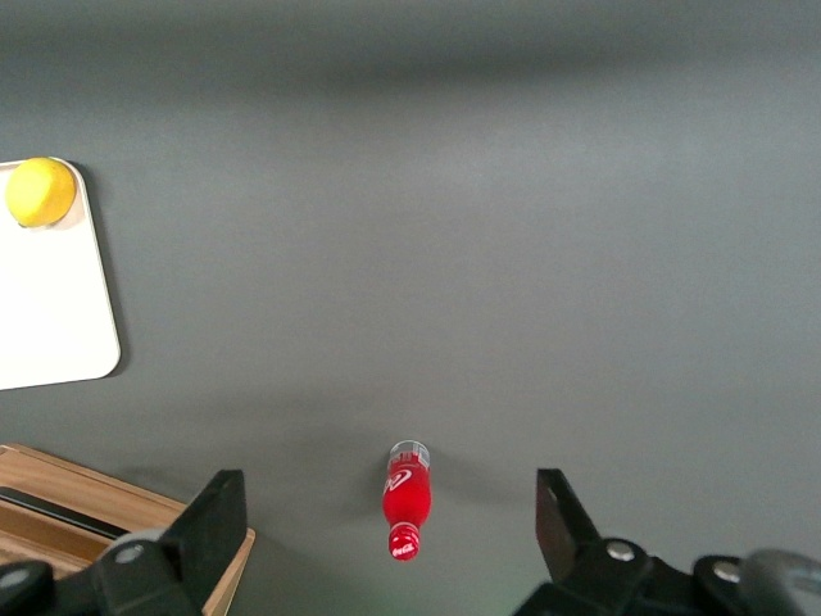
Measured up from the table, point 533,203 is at 0.0 cm.
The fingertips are 45.9 cm off the table.
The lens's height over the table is 60.6 cm.
